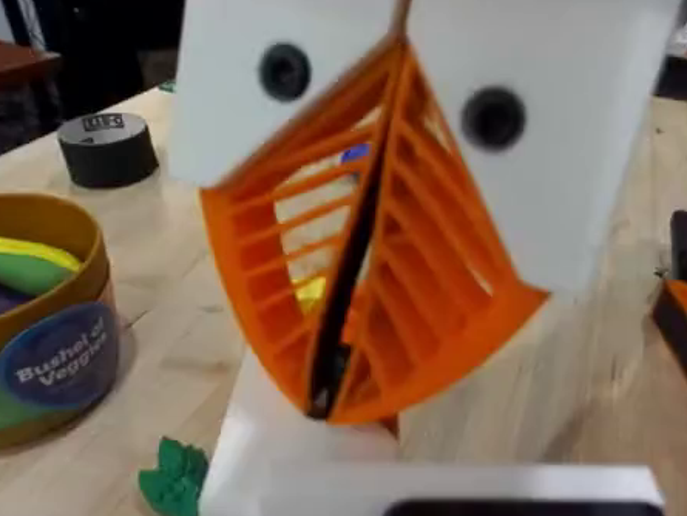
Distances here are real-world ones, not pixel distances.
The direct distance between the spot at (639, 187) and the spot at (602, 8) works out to 57 centimetres.
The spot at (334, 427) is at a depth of 16 centimetres.
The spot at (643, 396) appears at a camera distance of 36 centimetres.
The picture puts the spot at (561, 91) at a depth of 10 centimetres.
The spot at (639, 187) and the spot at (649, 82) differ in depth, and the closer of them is the spot at (649, 82).
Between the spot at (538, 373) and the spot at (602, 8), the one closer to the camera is the spot at (602, 8).
